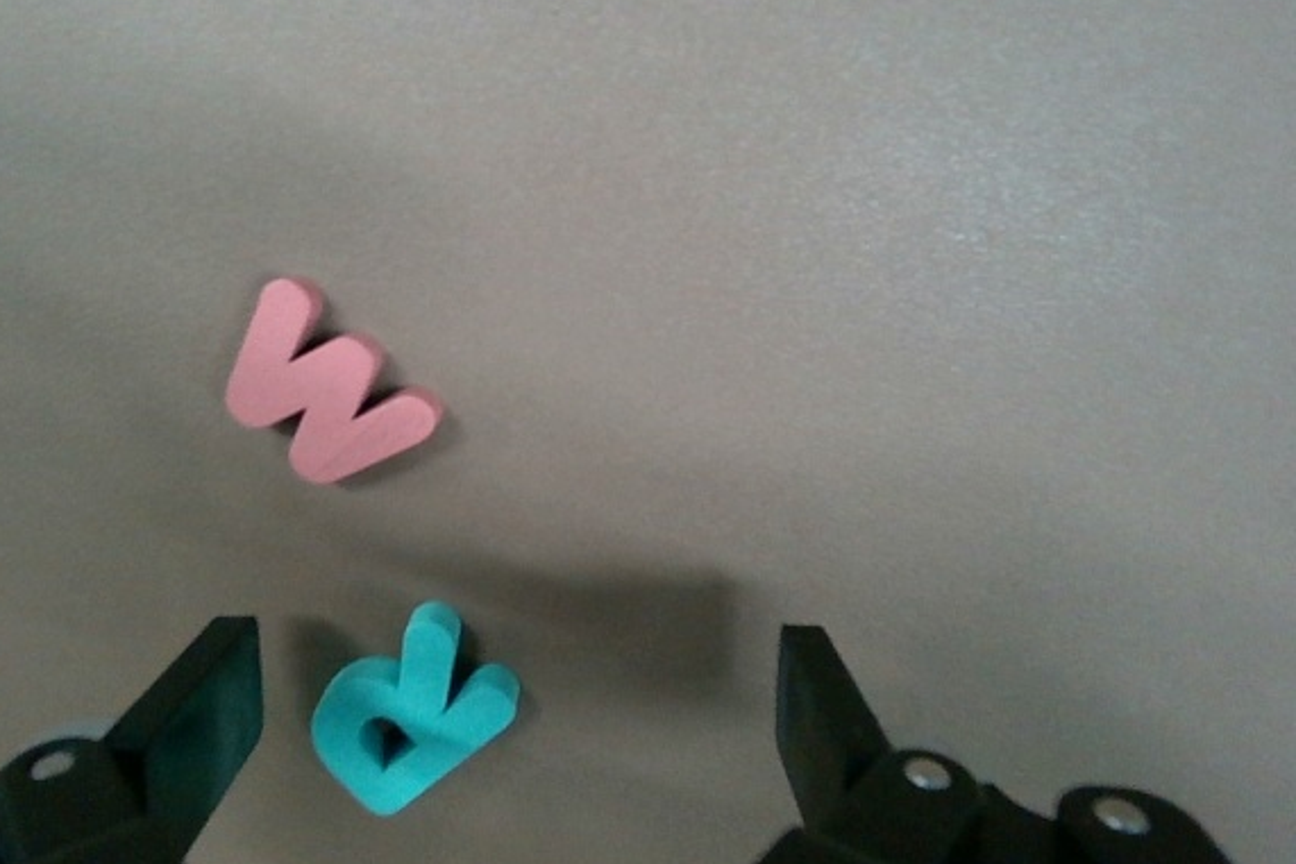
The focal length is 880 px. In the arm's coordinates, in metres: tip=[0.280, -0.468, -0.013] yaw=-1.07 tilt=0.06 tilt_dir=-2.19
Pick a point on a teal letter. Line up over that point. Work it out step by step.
Teal letter: at (411, 713)
Going straight down, the gripper lands at: (521, 668)
Gap right in the image ~ -0.019 m
Gap up in the image ~ -0.002 m
Image right, in the arm's axes = (cos(yaw), sin(yaw)) = (cos(-1.07), sin(-1.07)) = (0.480, -0.877)
Image up, in the arm's axes = (-sin(yaw), cos(yaw)) = (0.877, 0.480)
Move = gap right * image right + gap up * image up = -0.019 * (0.480, -0.877) + (-0.002) * (0.877, 0.480) = (-0.011, 0.016) m
Target = tip + move = (0.280, -0.468) + (-0.011, 0.016) = (0.269, -0.452) m
Distance to move = sqrt((-0.011)**2 + 0.016**2) = 0.019 m
Lined up before moving (within 0.02 m)? 0.019 < 0.02, so yes
